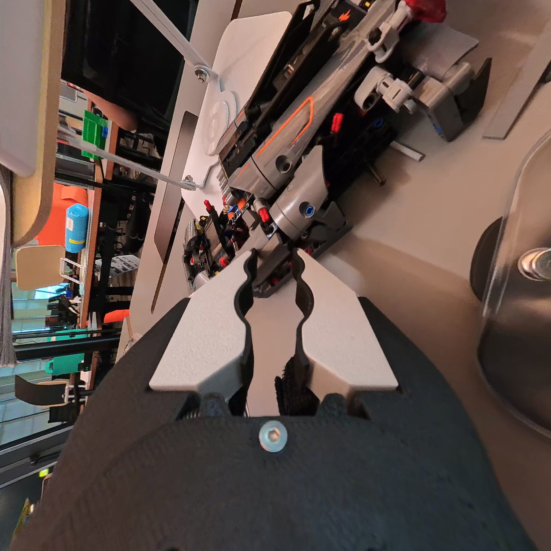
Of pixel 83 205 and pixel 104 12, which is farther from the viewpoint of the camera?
pixel 83 205

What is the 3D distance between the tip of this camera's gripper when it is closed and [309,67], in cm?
9.4

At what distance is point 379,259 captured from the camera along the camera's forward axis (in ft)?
0.453

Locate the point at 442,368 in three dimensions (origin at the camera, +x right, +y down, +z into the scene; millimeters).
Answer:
(81, 45, 112)

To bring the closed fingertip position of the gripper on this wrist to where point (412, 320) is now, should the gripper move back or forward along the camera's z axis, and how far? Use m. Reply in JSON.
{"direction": "back", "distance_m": 0.028}

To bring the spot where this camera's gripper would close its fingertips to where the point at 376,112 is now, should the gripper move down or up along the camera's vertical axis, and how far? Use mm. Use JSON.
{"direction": "up", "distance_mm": 67}

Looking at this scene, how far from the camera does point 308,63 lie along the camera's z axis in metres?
0.107

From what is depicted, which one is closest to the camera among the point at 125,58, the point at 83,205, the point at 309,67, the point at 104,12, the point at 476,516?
the point at 476,516

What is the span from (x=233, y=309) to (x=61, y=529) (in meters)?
0.061

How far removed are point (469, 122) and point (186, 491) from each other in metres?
0.169

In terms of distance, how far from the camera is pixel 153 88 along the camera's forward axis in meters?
0.893

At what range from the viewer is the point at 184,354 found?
0.071 metres

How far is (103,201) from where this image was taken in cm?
147.5

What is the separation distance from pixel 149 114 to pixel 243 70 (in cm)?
91.6

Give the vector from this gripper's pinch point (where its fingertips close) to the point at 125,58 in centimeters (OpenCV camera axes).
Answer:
(-50.5, -71.5, 62.5)

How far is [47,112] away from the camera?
164 mm

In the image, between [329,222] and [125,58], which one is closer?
[329,222]

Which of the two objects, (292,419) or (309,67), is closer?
(292,419)

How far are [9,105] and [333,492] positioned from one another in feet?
0.842

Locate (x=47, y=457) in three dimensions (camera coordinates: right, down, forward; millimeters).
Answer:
(-1065, 850, 1081)

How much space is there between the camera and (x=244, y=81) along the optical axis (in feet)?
0.824

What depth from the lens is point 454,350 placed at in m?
0.109

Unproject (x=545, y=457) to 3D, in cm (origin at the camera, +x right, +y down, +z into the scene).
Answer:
(10.2, 6.9, 8.7)

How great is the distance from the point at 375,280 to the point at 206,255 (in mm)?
145

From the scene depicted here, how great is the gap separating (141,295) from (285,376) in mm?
496

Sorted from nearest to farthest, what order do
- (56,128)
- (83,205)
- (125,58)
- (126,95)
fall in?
(56,128) < (125,58) < (126,95) < (83,205)

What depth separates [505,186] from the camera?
9.9cm
